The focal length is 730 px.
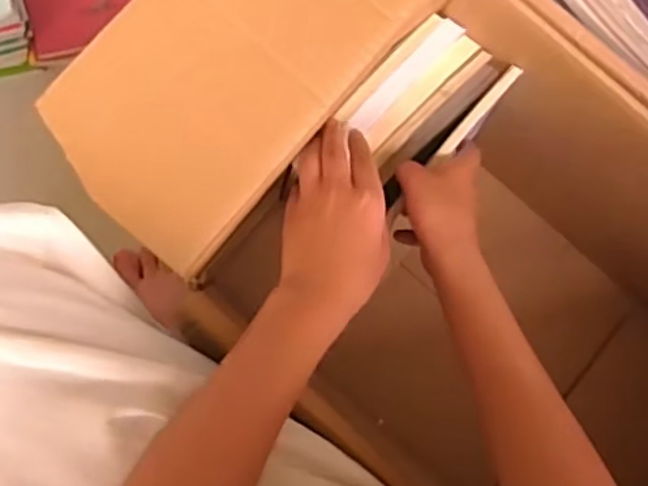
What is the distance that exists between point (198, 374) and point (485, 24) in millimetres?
344

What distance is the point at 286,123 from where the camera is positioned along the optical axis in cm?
46.6

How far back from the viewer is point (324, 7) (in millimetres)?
467

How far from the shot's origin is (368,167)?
0.500m

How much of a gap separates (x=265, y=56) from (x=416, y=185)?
0.458 feet

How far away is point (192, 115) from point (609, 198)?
15.61 inches

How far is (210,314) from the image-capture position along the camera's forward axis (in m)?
0.480

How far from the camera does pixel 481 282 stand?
47.1 centimetres

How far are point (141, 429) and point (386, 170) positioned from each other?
27.7 cm

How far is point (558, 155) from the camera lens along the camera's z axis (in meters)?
0.660

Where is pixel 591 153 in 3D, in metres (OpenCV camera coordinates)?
(0.226, -0.078, 0.617)

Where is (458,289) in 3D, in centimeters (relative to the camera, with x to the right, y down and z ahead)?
(8.6, 2.8, 47.4)

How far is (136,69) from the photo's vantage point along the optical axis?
1.465ft

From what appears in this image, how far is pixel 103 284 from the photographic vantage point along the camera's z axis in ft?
1.468

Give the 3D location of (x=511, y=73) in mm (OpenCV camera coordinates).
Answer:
(147, -133, 562)

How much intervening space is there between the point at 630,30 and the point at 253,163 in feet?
0.907

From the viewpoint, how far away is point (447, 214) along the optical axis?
49.3 cm
